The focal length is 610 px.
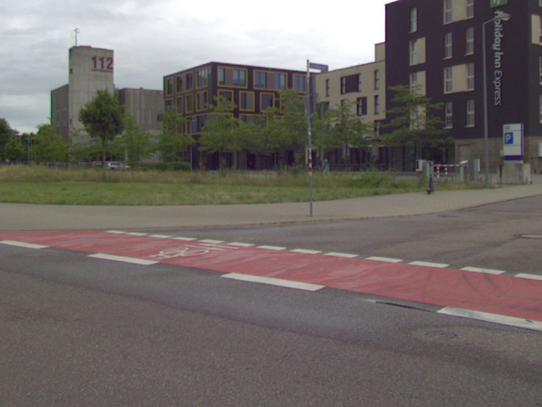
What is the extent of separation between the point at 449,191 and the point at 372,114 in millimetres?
50854

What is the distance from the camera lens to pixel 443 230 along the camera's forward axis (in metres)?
11.8

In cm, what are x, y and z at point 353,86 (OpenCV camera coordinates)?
(1060, -1470, 7725)

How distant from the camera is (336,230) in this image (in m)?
12.0

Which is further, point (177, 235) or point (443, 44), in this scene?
point (443, 44)

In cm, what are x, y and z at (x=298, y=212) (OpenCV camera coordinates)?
(74, 22, 1644)

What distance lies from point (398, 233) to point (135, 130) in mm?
51795

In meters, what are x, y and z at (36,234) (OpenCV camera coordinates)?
(-4.84, 0.61, 12.65)

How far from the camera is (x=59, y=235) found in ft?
39.8

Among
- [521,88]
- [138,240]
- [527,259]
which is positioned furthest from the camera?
[521,88]

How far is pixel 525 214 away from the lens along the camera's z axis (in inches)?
614

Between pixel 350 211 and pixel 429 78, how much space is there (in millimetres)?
40967

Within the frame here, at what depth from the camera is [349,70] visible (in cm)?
7773

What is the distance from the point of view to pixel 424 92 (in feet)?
180

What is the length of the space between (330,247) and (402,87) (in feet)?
132

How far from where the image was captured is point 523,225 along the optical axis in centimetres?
1244

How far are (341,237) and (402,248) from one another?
5.21ft

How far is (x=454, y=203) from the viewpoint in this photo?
19.8 meters

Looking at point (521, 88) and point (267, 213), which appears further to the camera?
point (521, 88)

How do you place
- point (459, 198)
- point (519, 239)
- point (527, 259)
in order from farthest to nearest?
point (459, 198), point (519, 239), point (527, 259)

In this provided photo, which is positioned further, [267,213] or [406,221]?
[267,213]

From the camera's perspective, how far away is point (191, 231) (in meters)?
12.5

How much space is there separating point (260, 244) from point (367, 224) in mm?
3718
